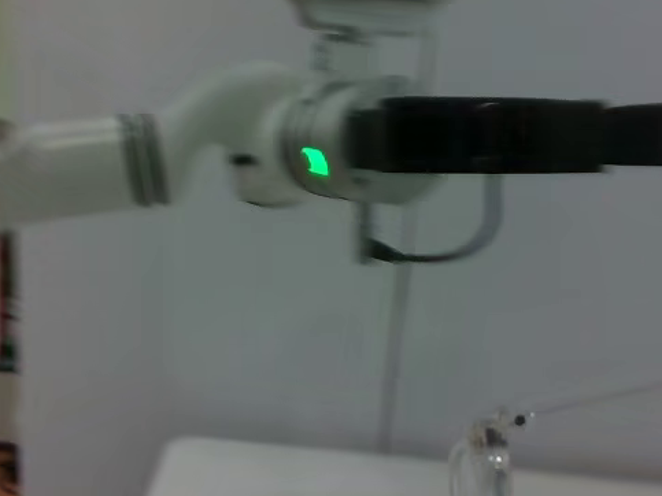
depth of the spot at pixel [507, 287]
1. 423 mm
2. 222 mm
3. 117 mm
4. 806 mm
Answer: 4
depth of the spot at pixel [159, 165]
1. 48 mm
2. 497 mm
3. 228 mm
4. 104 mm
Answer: 2
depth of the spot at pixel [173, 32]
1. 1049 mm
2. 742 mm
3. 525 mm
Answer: 2
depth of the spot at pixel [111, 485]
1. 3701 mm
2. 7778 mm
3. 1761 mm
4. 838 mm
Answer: 4
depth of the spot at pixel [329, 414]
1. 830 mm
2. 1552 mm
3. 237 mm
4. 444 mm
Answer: 1
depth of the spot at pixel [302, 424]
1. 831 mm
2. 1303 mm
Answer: 1
